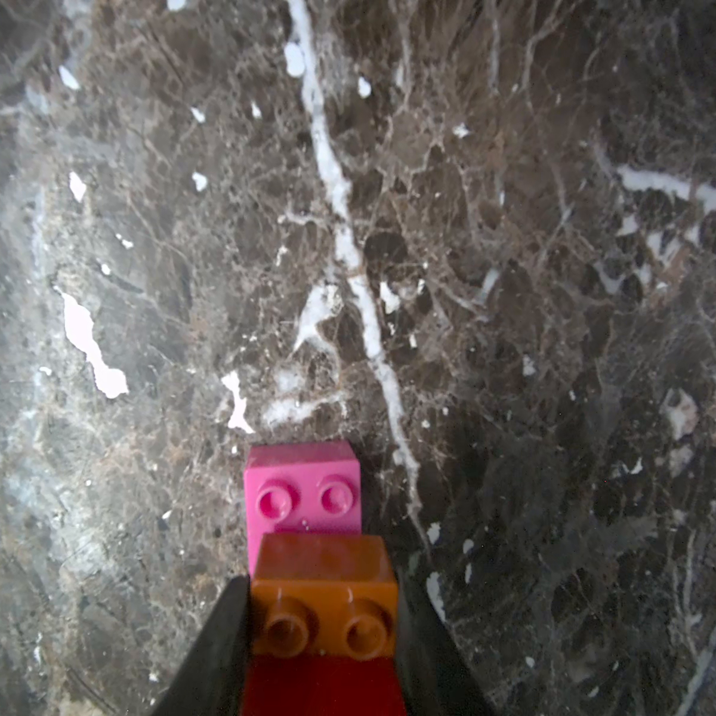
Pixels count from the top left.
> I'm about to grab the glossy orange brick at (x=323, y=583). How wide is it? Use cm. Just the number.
3.1
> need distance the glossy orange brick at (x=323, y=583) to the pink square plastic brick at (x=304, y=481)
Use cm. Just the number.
2.8
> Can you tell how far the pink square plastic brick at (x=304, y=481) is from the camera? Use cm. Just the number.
10.8
